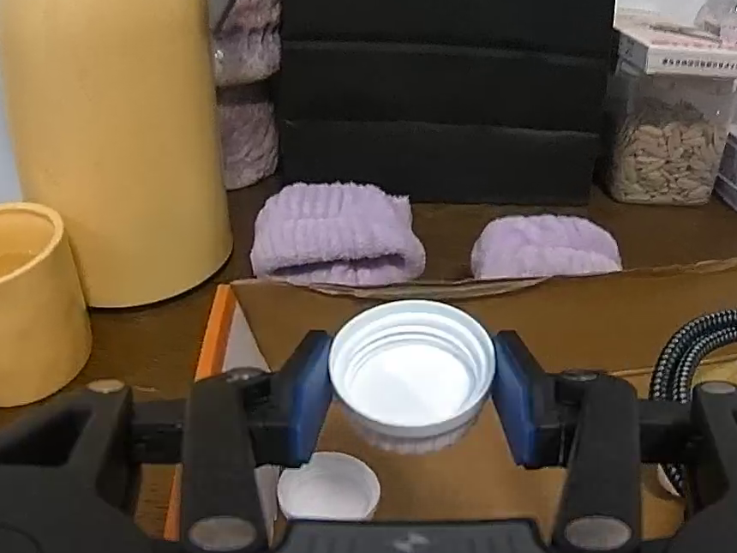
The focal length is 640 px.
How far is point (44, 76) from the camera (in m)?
0.303
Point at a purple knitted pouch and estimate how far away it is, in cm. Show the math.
Location: (342, 233)
Endpoints: (256, 229), (415, 237)
Span in pixels = √((415 - 256)² + (237 - 229)²) = 159 px
Physical span ≈ 9.8 cm
Distance from the camera = focal length · physical span / span in pixels = 640 · 9.8 / 159 = 39.4 cm
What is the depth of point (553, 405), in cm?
10.8
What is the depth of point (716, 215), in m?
0.515
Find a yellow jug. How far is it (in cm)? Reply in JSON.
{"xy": [109, 12], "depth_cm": 30.3}
